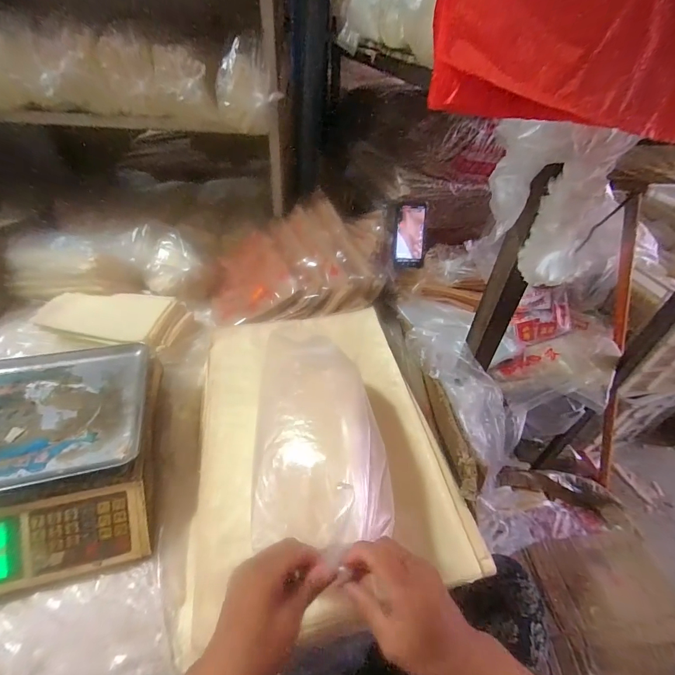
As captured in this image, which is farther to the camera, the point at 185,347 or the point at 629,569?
the point at 629,569

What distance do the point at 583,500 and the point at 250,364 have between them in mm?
935

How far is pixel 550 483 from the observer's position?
0.95 metres

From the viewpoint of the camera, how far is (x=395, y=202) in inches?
34.16

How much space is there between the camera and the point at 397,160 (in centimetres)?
87.6

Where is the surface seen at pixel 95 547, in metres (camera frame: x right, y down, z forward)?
(-0.303, 0.263, 0.444)

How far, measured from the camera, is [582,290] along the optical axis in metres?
0.80

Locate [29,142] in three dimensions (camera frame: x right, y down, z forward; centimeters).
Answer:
(-76.6, -48.6, 88.0)

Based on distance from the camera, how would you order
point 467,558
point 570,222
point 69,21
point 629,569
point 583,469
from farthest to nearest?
1. point 583,469
2. point 629,569
3. point 69,21
4. point 467,558
5. point 570,222

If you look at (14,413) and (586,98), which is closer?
(586,98)

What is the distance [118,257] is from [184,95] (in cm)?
35.3

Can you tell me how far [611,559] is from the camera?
0.83 m

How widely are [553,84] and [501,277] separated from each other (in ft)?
0.92

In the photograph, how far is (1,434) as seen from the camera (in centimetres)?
47.6

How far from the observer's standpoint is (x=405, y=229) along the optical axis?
2.883ft

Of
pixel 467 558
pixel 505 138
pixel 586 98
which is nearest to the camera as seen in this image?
pixel 586 98

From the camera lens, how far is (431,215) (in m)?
0.89

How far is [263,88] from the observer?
2.280ft

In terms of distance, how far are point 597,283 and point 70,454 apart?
3.290 ft

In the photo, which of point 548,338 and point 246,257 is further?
point 246,257

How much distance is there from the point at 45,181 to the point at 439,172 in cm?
101.4

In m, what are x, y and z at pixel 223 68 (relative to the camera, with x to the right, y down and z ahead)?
(-0.217, -0.515, 0.677)

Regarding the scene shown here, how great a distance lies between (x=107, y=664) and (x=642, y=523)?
1390 mm
